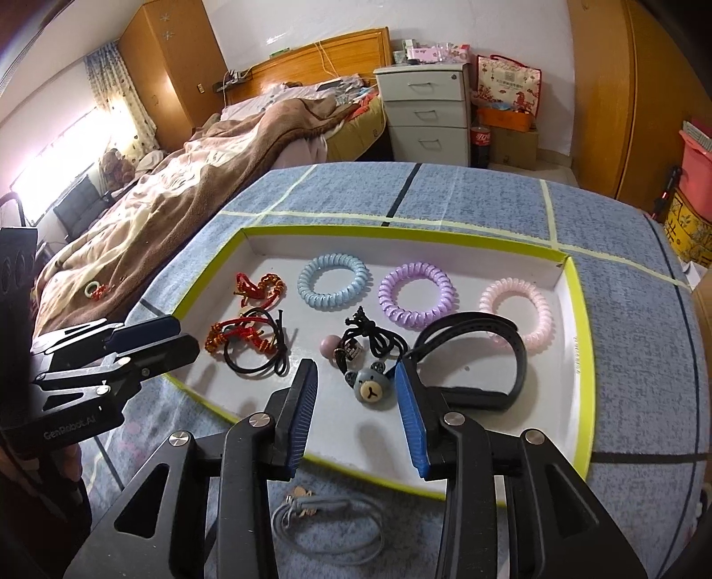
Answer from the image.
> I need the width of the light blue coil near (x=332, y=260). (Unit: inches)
Probably around 2.1 in.
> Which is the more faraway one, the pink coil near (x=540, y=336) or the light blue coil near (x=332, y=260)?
The light blue coil is farther.
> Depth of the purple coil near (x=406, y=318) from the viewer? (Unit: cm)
Roughly 16.7 cm.
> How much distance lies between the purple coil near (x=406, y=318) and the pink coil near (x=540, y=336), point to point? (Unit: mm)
That's roughly 86 mm.
